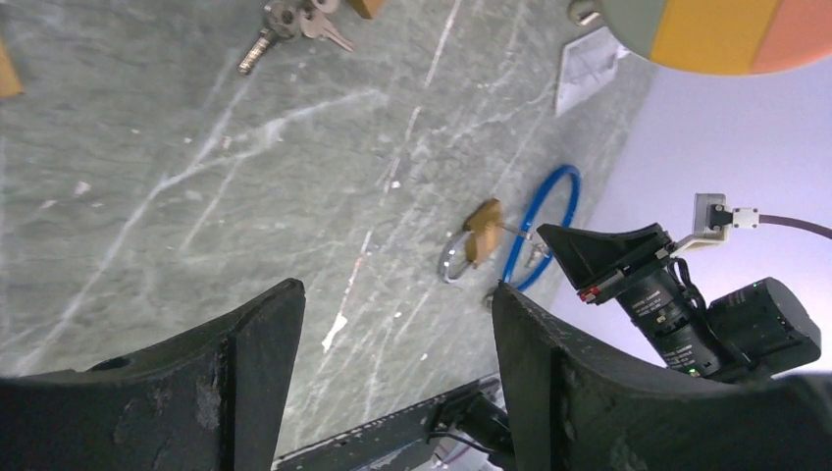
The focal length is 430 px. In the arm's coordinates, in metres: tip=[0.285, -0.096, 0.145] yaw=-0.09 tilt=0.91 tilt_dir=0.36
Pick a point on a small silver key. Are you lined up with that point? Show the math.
Small silver key: pixel (316, 25)
Going straight down, the gripper lands at: (211, 184)
Offset right in the image ≈ 0.075 m
Offset up in the image ≈ 0.074 m
Image right, in the arm's axes = (cos(yaw), sin(yaw)) = (cos(-0.09), sin(-0.09)) = (0.996, -0.090)
Image up, in the arm's axes = (-sin(yaw), cos(yaw)) = (0.090, 0.996)
Move = offset right · image right + offset up · image up = 0.075 · (0.996, -0.090) + 0.074 · (0.090, 0.996) = (0.081, 0.067) m
Target = tip + move = (0.285, -0.096) + (0.081, 0.067) = (0.366, -0.029) m
Length of the move = √(0.081² + 0.067²) = 0.105 m
Lined up (within 0.02 m)? 0.105 ≥ 0.02, so no
